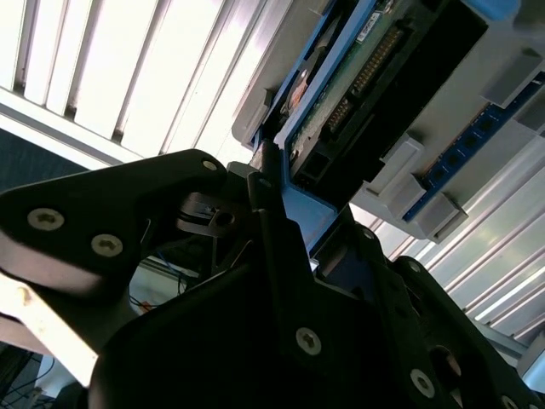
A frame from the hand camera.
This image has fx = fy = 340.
how much farther the point at (478, 210) is than the point at (24, 218)	24 cm
spatial distance the point at (173, 82) to the point at (478, 210)	28 cm
distance between the point at (531, 133) and the point at (524, 360)	27 cm
less depth (the point at (193, 158) vs the point at (524, 360))	The point at (193, 158)
